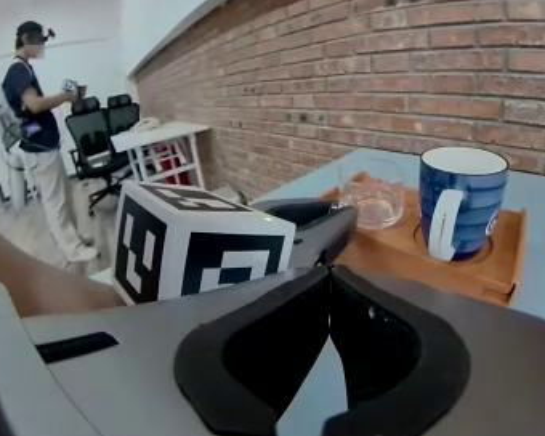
depth gap the spot at (268, 12) vs the spot at (524, 201) (metres) = 0.447
front-most of the spot at (478, 36), the spot at (411, 96) = spot at (478, 36)
the spot at (180, 149) z-depth (metres) = 1.690
the spot at (298, 154) camera distance (metres) = 0.982
the spot at (544, 52) depth from viewpoint (metres) = 0.215
the spot at (180, 149) ↔ the spot at (268, 12) distance (metres) = 1.172
